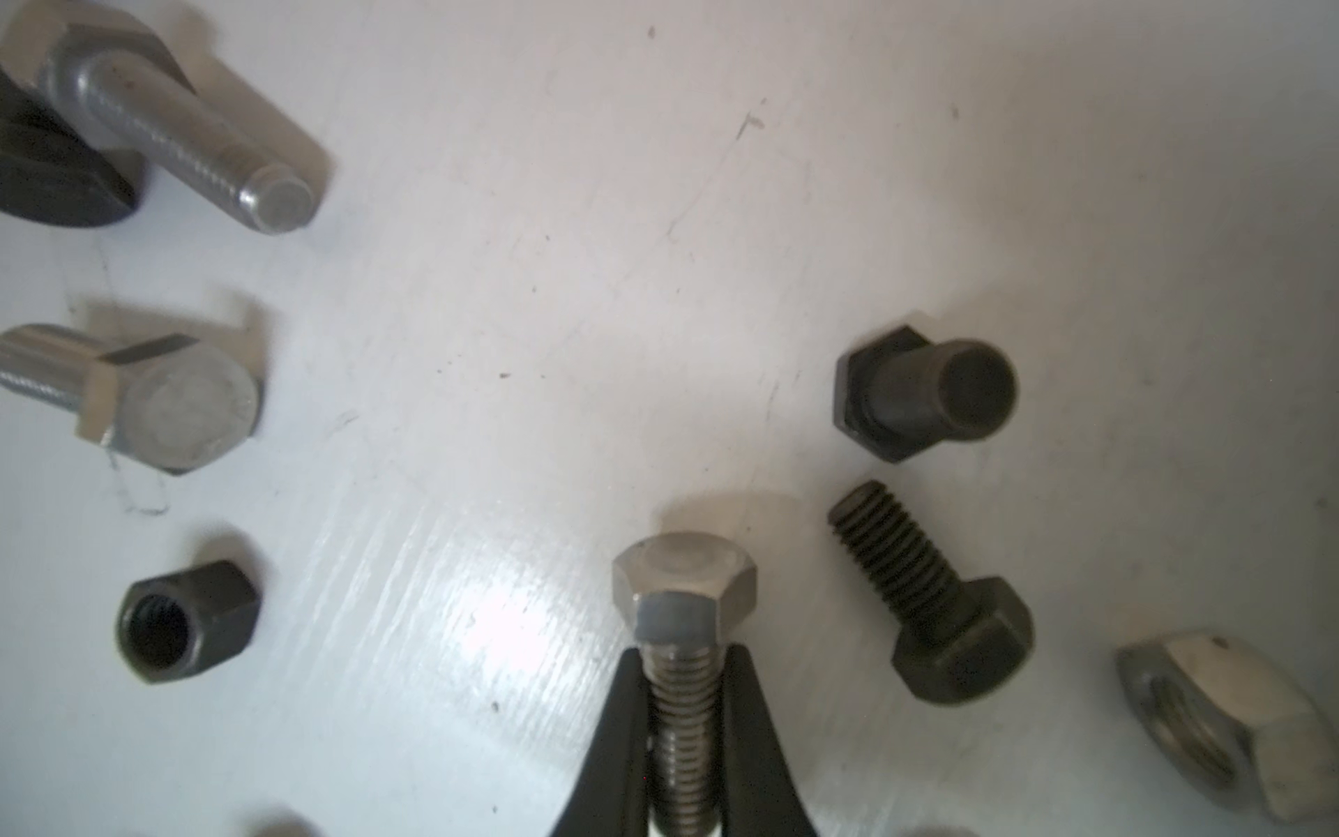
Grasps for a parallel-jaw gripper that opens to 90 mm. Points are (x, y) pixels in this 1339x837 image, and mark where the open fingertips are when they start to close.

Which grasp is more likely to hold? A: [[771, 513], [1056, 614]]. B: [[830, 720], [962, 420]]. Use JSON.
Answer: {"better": "A", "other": "slips"}

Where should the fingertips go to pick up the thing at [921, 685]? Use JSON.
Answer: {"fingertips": [[819, 672], [1018, 509]]}

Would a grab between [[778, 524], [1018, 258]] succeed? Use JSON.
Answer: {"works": true}

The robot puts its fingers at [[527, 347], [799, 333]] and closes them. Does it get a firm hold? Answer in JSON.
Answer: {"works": false, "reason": "misses"}

